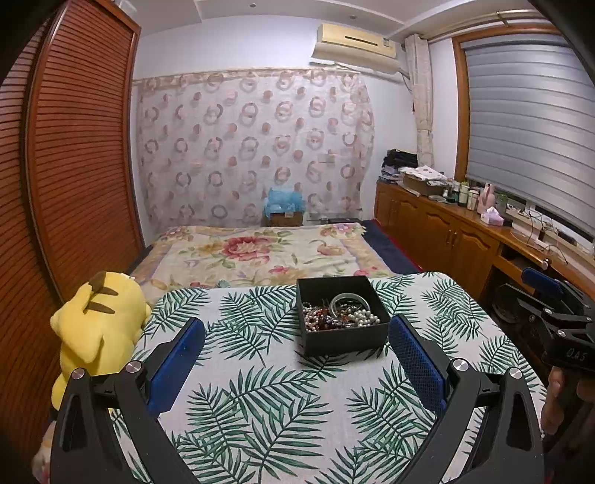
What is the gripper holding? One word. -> Nothing
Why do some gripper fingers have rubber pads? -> Rubber pads add friction, so objects are less likely to slip.
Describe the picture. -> A gripper's two jaws reach over a leaf-print cloth toward an open box of beaded jewelry, with a yellow plush toy to the left and a bed behind.
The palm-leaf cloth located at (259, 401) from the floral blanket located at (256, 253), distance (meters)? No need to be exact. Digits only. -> 1.0
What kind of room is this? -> It is a bedroom with a bed, a wardrobe and a long wooden cabinet.
